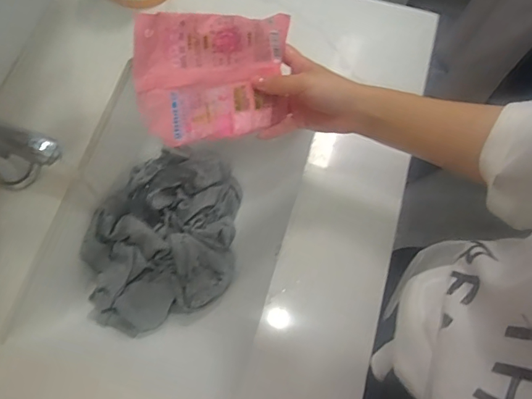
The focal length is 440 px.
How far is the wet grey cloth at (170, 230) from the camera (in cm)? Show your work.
Endpoints: (162, 149), (162, 323)
Actual size ≈ 25.1 cm
Size in pixels = 323 - 149 = 174 px
Depth = focal length × actual size / size in pixels = 440 × 25.1 / 174 = 63.5 cm
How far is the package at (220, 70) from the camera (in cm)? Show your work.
Endpoints: (132, 69), (280, 68)
Actual size ≈ 14.4 cm
Size in pixels = √((280 - 132)² + (69 - 68)²) = 148 px
Depth = focal length × actual size / size in pixels = 440 × 14.4 / 148 = 42.8 cm
